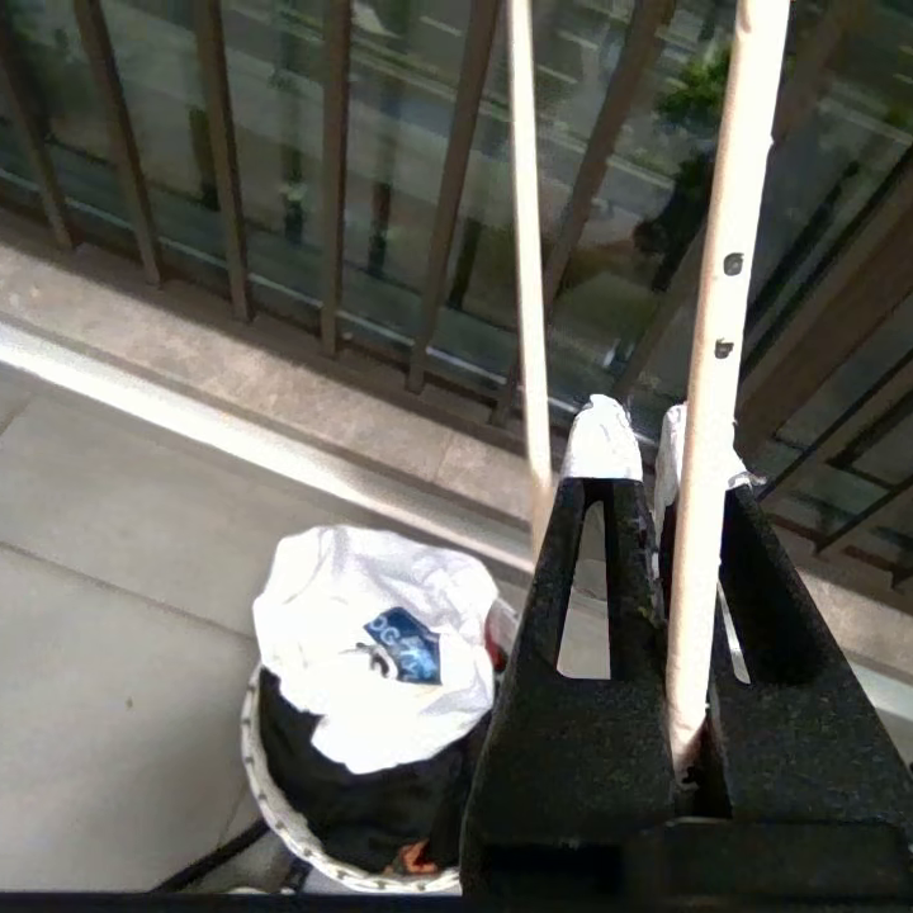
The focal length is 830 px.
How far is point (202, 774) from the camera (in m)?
1.136
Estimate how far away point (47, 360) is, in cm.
121.0
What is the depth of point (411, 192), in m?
0.837
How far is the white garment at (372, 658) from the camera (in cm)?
90.9
